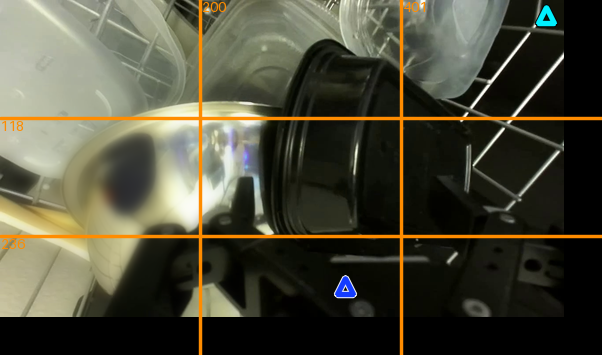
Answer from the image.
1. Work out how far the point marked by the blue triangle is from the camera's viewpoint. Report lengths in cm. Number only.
7.5
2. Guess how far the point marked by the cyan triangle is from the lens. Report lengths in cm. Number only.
31.1
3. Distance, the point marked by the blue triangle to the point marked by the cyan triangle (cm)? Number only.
37.5
